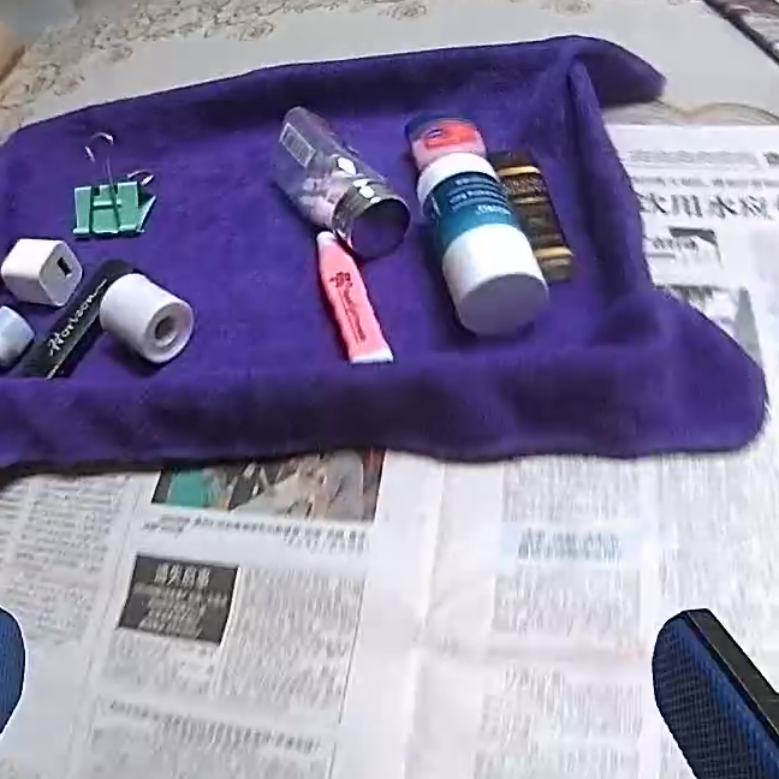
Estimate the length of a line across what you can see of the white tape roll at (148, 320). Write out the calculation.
Real span ≈ 4.0 cm
Opposite edges: (107, 292), (185, 344)
Span in the image = sqrt((185 - 107)^2 + (344 - 292)^2) = 94 px
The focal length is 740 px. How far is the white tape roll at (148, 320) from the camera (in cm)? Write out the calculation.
Distance = focal length * real span / span in the image = 740 * 4.0 / 94 = 31.5 cm
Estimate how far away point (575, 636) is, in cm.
21.6
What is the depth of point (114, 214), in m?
0.360
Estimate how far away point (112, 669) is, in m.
0.240
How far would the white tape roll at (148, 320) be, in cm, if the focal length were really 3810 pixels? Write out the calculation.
Distance = focal length * real span / span in the image = 3810 * 4.0 / 94 = 162.1 cm
